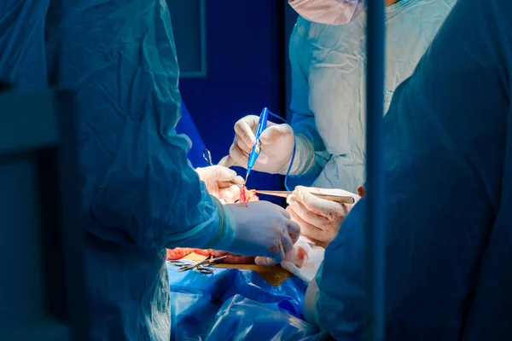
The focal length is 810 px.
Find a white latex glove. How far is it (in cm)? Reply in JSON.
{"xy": [269, 146], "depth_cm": 189.9}
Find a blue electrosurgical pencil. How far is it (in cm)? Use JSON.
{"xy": [258, 141], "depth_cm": 183.1}
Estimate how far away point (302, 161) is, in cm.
199.2
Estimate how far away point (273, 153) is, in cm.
192.1
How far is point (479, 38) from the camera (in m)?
1.148
